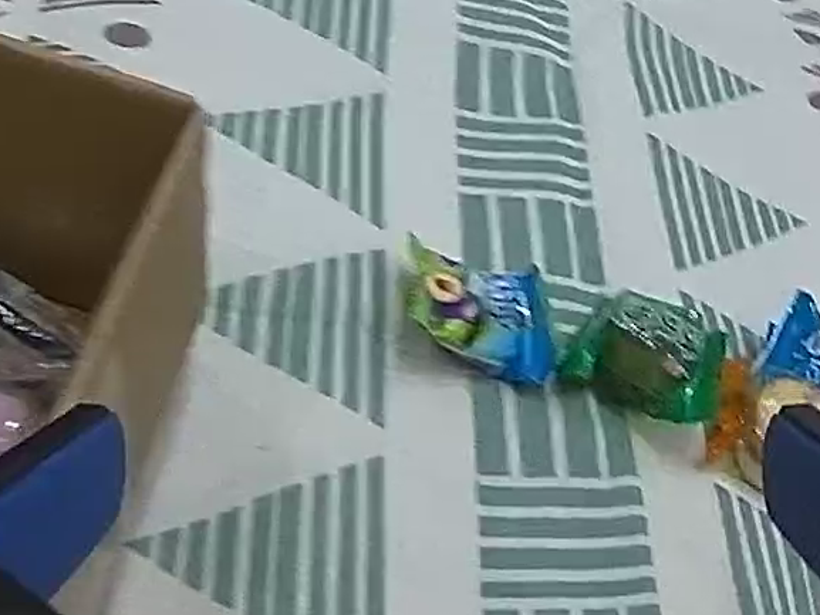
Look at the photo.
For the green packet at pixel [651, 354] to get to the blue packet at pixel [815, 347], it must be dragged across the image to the right.
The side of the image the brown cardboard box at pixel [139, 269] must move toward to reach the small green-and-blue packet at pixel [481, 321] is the right.
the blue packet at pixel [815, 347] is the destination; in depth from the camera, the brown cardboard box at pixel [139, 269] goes farther
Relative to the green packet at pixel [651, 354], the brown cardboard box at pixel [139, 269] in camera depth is closer.
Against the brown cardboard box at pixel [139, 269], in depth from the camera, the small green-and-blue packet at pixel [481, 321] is farther.
